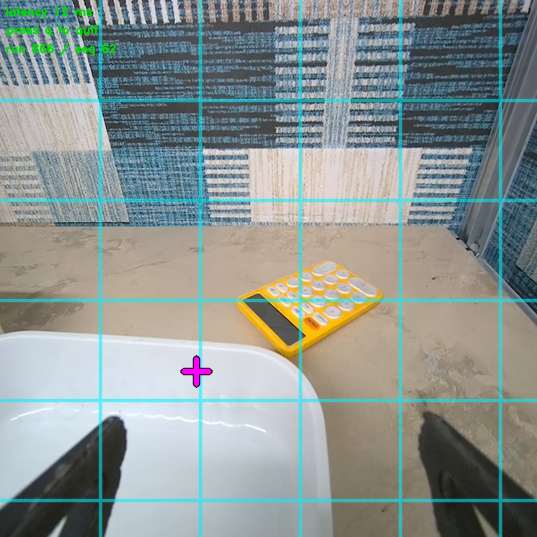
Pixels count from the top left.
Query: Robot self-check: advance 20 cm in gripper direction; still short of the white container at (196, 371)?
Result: No.
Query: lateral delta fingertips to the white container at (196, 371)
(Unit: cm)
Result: Around 4.8 cm left.
